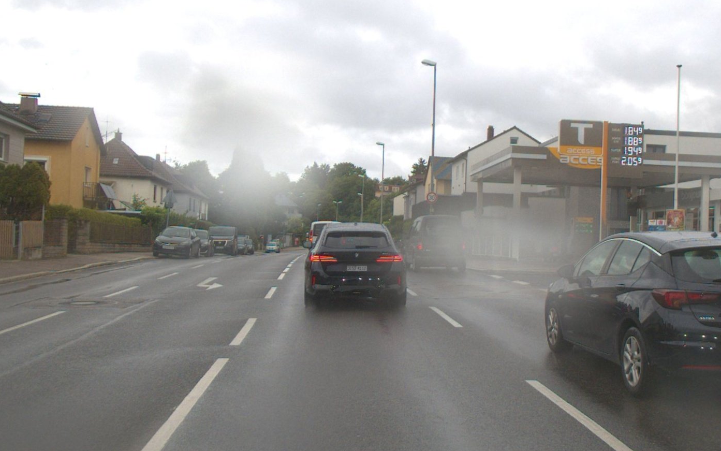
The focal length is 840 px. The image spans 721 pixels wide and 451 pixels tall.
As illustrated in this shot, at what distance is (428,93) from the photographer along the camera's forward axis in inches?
1794

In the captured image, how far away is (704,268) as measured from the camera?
6.80 m

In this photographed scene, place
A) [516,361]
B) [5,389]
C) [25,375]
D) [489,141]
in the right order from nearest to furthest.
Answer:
1. [5,389]
2. [25,375]
3. [516,361]
4. [489,141]

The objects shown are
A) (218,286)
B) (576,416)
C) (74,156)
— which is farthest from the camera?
(74,156)

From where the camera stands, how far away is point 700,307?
672 cm

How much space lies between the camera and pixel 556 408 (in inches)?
279

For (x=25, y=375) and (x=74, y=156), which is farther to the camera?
(x=74, y=156)

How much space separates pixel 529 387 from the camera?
25.2ft

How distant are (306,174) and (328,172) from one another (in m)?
0.39

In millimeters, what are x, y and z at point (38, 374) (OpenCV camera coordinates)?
(-3226, 1424, 8502)

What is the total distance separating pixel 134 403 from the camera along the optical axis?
23.5 ft

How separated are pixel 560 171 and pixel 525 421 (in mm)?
38949

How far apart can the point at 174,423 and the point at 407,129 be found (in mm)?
39545

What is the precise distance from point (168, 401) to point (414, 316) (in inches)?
288

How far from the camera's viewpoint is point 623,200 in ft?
182

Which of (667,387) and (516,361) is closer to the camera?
(667,387)

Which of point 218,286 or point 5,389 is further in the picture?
point 218,286

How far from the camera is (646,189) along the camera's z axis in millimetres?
55653

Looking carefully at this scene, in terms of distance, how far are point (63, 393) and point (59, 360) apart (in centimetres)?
204

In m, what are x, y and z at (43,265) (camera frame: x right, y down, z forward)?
(-10.45, 1.25, 27.95)

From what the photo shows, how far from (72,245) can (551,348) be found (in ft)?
96.1

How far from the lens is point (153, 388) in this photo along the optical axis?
7875 millimetres

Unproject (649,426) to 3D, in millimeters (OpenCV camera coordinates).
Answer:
(2317, 1538, 6627)
